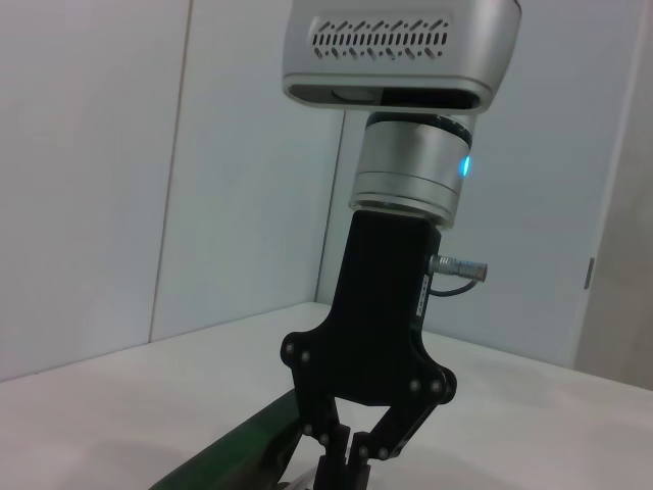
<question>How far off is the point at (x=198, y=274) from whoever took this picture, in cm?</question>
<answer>71.4 cm</answer>
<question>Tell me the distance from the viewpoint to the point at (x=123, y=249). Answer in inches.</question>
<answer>23.6 in</answer>
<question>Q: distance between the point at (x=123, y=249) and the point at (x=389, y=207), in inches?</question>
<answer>15.1 in</answer>
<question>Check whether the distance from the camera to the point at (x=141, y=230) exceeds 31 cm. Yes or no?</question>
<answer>yes</answer>
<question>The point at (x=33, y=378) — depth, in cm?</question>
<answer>54.1 cm</answer>
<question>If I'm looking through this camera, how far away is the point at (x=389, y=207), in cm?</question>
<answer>28.5 cm</answer>
